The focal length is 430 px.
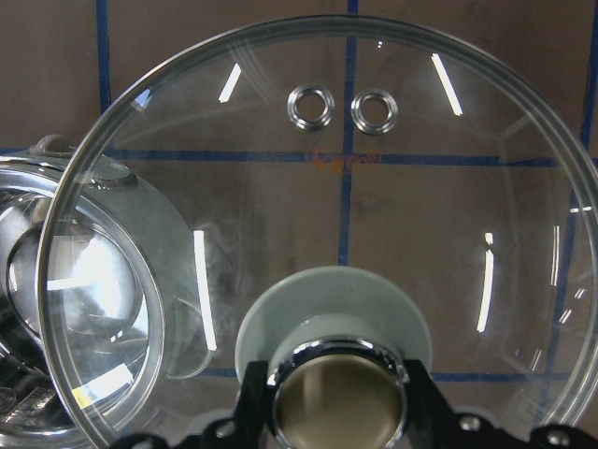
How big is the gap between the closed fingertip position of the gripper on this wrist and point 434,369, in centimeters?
35.0

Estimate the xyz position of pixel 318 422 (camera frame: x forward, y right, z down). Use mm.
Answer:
(128, 4, 60)

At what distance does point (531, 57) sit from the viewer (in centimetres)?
41.6

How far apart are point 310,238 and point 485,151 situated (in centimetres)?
18.6

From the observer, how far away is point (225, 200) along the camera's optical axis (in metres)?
0.395

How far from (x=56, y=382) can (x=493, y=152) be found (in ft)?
1.253

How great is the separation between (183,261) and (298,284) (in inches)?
9.05

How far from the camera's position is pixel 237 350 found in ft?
0.490

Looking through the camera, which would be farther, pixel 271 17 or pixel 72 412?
pixel 271 17

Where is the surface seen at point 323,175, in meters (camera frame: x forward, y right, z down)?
(0.426, 0.019, -0.046)

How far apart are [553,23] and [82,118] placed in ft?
1.537

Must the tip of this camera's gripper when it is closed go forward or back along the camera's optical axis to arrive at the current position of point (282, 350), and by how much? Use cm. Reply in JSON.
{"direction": "back", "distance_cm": 1.9}

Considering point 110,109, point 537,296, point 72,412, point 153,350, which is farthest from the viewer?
point 537,296

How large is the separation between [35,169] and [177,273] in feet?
0.425

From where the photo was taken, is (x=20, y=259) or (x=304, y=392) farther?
(x=20, y=259)

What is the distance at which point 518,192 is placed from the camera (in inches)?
15.85

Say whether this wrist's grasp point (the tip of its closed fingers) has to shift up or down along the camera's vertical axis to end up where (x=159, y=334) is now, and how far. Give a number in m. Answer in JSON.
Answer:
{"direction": "down", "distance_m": 0.021}

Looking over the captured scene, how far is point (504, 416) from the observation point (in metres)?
0.421

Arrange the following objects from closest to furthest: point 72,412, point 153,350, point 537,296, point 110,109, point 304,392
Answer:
point 304,392 → point 110,109 → point 72,412 → point 153,350 → point 537,296

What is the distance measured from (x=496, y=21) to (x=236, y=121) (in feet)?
0.872

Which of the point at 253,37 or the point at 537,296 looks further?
the point at 537,296

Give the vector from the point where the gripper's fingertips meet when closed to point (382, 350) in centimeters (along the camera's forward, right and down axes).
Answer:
(-2.8, 1.3, -2.1)

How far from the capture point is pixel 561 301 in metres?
0.399

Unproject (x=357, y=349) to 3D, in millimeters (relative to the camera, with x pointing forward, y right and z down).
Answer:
(130, 16, 39)

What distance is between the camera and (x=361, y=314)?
0.147m

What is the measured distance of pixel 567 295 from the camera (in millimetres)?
395

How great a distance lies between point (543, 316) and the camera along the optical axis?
40.8 centimetres
